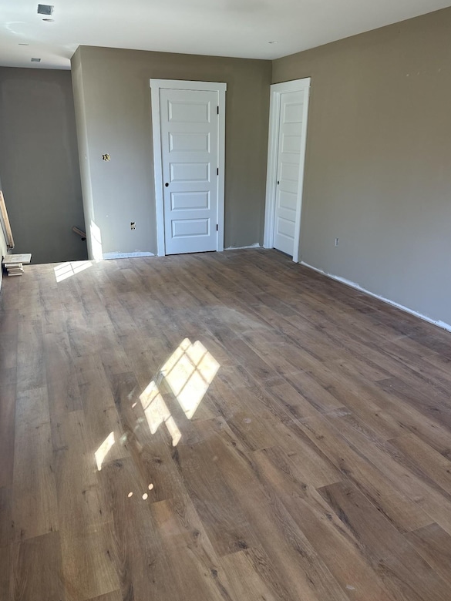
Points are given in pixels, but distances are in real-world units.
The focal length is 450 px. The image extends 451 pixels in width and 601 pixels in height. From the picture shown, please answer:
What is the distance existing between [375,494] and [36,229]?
7.05 metres

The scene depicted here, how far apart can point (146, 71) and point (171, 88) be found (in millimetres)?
361

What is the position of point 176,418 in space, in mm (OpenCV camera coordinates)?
(-291, 707, 2688)

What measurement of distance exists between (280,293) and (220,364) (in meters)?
1.83

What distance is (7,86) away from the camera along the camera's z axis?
686 centimetres

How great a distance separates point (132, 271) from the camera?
565cm

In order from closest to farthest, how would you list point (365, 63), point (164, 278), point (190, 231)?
point (365, 63) < point (164, 278) < point (190, 231)

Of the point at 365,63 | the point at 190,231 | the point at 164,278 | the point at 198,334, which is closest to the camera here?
the point at 198,334

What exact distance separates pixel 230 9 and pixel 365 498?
3747 mm

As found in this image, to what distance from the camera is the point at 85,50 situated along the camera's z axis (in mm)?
5291

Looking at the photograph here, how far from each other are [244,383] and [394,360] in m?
1.23

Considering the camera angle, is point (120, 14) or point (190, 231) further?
point (190, 231)

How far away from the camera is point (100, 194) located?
19.3 ft

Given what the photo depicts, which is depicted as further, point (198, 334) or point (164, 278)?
point (164, 278)

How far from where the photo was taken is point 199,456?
237cm

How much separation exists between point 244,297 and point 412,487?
9.48ft

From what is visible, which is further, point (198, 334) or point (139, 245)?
point (139, 245)

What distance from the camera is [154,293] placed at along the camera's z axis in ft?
16.0

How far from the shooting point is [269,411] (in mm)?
2778

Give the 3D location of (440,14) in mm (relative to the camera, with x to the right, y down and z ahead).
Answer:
(1772, -2360, 3669)

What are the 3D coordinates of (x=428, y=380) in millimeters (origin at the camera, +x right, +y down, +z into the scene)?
(1435, 564, 3190)

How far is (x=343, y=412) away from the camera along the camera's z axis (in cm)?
277

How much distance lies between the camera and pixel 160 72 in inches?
224
